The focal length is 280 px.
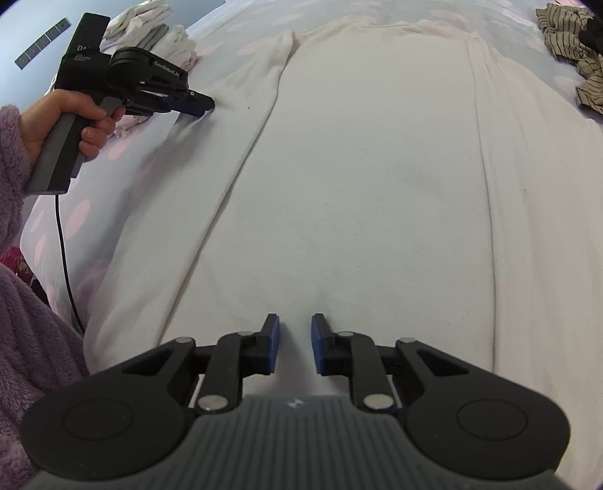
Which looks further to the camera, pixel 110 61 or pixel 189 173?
pixel 189 173

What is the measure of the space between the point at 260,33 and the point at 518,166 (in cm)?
52.9

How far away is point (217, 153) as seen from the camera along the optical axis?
261 mm

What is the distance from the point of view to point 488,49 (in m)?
0.226

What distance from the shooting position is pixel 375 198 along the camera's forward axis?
179mm

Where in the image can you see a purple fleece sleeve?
(11, 158)

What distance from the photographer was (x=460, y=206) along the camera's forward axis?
6.16 inches

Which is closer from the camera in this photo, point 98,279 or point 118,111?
point 118,111

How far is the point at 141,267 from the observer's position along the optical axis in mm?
226

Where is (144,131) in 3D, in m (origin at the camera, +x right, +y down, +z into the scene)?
(-0.244, -0.196, 0.373)

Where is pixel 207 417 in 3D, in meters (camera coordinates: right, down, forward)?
(-0.019, 0.034, 0.050)

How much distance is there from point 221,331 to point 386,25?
44.0 cm

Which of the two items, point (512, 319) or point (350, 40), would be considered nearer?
point (512, 319)

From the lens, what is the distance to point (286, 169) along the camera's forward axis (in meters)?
0.218

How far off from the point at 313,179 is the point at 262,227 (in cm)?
5.2

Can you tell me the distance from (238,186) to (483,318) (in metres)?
0.202

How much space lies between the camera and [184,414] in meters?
0.050

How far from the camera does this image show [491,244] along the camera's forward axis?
0.139 meters
